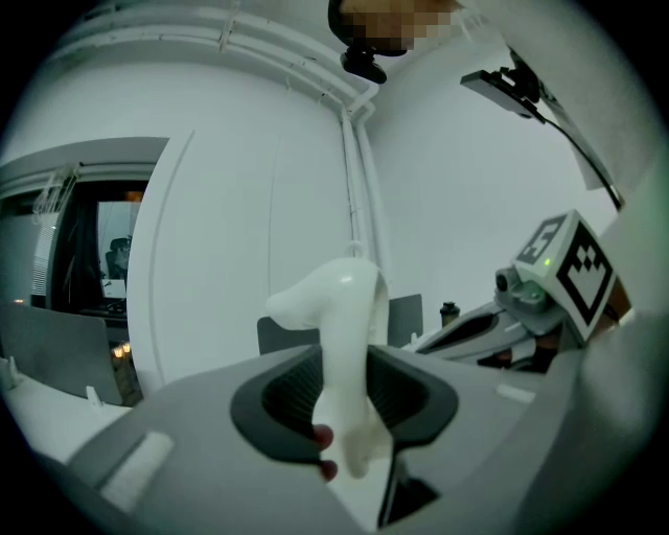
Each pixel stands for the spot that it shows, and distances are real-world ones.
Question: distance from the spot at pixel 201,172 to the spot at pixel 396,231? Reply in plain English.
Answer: It's about 109.2 cm.

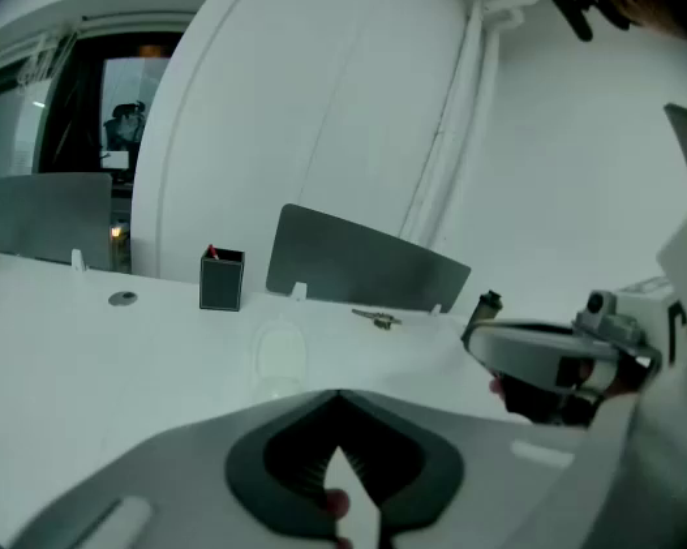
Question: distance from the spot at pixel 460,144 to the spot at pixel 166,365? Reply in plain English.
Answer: It's about 129.8 cm.

